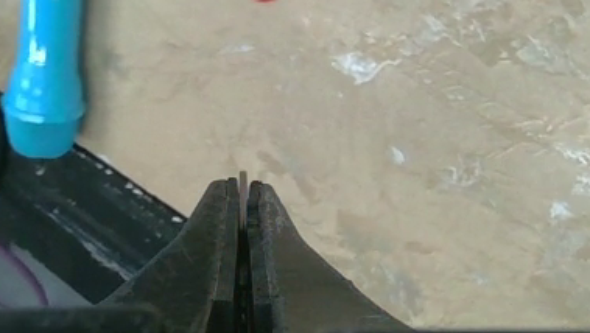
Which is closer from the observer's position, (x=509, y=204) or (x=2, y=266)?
(x=509, y=204)

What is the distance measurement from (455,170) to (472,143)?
1.6 centimetres

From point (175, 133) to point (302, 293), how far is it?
1.071 feet

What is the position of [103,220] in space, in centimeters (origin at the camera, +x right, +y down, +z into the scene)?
(-13.1, 3.6, 45.7)

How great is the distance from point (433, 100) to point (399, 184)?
4.8 centimetres

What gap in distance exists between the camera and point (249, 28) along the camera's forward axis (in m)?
0.352

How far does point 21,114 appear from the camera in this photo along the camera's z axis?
39.2cm

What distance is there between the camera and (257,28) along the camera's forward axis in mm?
350

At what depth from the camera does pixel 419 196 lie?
0.340 meters

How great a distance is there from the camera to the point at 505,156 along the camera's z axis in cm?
31.2

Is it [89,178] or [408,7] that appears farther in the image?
[89,178]

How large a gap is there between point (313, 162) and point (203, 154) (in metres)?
0.073

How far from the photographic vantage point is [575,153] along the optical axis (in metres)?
0.296

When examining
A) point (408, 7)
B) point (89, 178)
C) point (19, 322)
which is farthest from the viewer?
point (89, 178)

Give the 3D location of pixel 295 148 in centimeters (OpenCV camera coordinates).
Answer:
(-0.1, -1.0, 36.5)

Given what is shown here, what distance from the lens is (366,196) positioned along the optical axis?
35.4cm

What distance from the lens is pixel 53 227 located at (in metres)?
0.479

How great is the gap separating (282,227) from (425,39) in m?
0.215

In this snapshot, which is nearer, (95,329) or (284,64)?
(95,329)

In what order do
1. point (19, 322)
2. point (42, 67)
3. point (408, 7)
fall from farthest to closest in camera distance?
point (42, 67), point (408, 7), point (19, 322)

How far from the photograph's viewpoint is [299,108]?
35.5cm

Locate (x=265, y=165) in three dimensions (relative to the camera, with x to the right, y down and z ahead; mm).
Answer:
(-17, -1, 378)

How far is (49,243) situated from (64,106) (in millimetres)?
134
